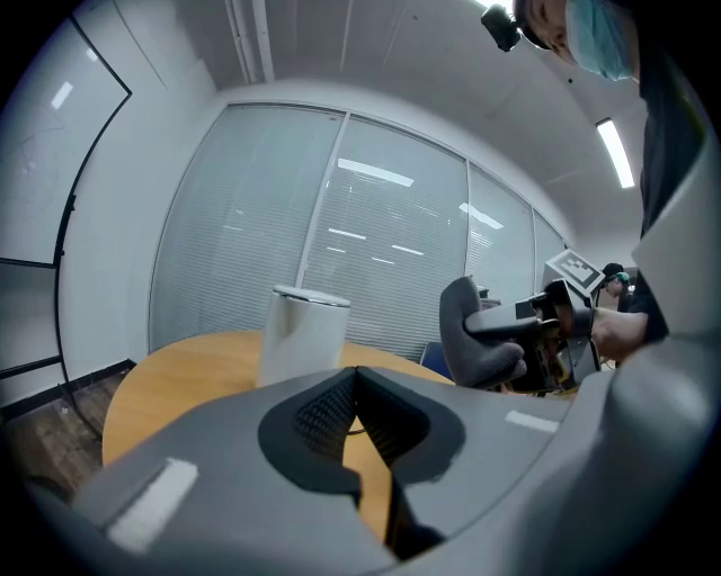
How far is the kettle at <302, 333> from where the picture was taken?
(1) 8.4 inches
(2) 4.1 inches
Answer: (1)
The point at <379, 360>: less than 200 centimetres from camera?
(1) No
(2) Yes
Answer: (2)
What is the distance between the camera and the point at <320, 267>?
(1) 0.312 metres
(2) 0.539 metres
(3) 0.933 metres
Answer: (3)
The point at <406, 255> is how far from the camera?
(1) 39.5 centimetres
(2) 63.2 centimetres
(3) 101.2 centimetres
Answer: (3)
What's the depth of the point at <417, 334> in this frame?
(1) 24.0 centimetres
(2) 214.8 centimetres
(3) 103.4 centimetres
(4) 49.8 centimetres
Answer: (3)
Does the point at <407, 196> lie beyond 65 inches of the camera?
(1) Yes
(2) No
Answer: (2)
